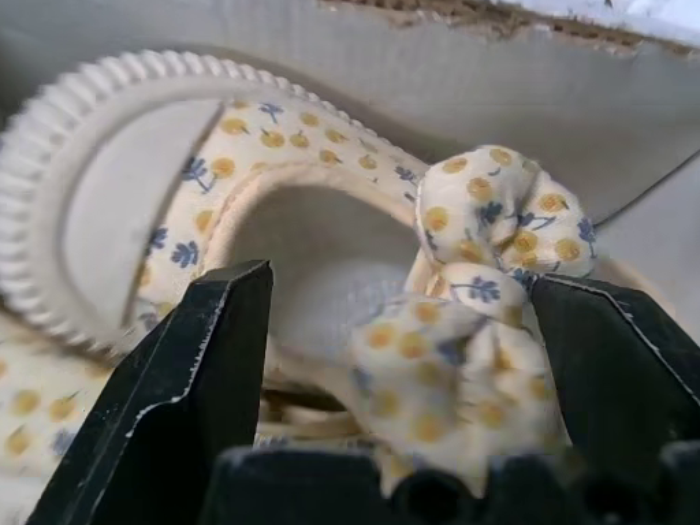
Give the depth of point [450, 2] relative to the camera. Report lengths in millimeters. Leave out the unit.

109

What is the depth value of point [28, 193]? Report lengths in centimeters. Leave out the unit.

10.3

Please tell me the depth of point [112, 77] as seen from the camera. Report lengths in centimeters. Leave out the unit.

11.2

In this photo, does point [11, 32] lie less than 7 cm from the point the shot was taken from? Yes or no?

No

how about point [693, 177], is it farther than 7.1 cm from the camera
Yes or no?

Yes

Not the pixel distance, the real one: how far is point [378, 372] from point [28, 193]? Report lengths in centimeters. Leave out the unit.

7.4

